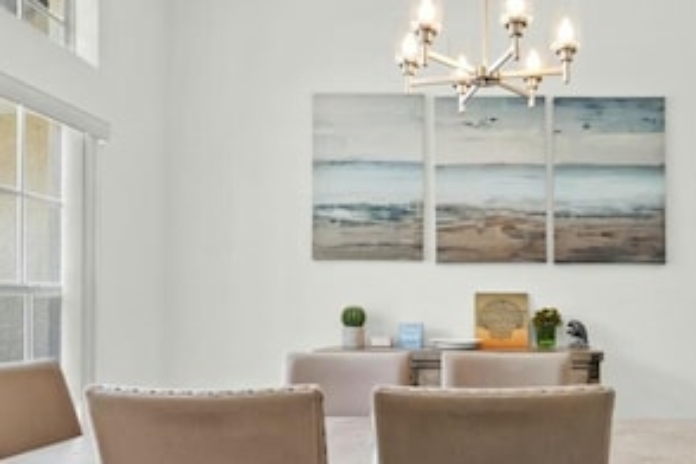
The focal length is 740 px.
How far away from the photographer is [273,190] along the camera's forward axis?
4.15 m

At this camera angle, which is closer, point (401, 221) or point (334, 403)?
point (334, 403)

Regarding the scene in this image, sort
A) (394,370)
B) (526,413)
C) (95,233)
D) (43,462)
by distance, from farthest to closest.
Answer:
(95,233) → (394,370) → (43,462) → (526,413)

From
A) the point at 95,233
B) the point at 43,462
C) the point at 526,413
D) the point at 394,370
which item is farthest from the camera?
the point at 95,233

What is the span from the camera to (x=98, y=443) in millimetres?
1500

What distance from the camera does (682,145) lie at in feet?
12.4

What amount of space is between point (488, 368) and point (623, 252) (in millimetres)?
1552

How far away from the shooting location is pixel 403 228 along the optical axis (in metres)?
3.96

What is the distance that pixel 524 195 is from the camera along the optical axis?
387 cm

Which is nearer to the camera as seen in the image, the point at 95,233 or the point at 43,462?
the point at 43,462

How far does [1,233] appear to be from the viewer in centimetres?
307

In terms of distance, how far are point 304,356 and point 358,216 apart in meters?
1.35

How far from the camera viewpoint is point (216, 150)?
13.9 feet

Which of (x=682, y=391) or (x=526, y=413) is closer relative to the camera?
(x=526, y=413)

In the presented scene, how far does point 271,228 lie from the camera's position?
4124 millimetres

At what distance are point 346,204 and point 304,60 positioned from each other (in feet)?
2.65

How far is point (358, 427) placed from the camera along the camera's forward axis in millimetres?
2301

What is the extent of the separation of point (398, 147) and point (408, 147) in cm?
5

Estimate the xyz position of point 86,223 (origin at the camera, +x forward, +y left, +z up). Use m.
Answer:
(3.50, 1.09, 0.01)

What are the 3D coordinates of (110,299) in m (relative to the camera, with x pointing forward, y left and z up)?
(3.67, 1.06, -0.33)

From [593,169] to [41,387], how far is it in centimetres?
275

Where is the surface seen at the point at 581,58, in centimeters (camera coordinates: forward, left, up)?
(393, -124, 92)

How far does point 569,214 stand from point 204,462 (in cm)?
283
